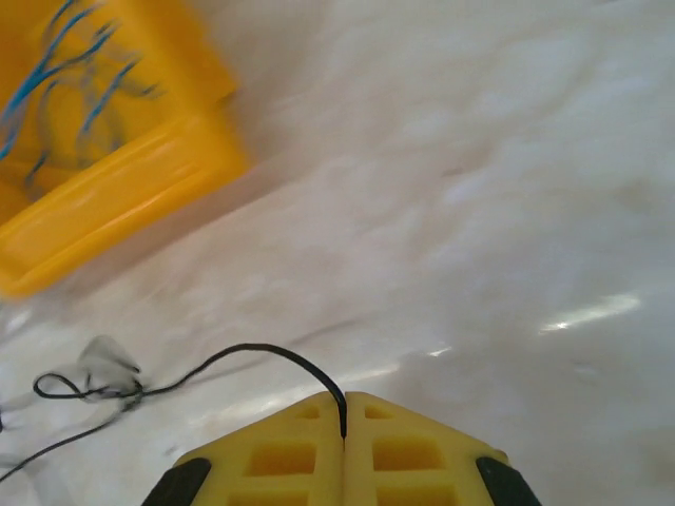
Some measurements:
[request] Need the closer of the small knot @ column 107, row 383 and the surface at column 407, row 178 to the camera. Format: JSON
[reply] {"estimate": "surface at column 407, row 178"}
[request] camera to the surface at column 23, row 67 distance pls
In m, please. Round it. Format: JSON
[reply] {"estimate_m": 0.22}
[request] I'm trying to figure out how much farther back the surface at column 139, row 339 is than the surface at column 496, row 277. Any idea in m? Round it. Format: JSON
[reply] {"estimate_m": 0.04}
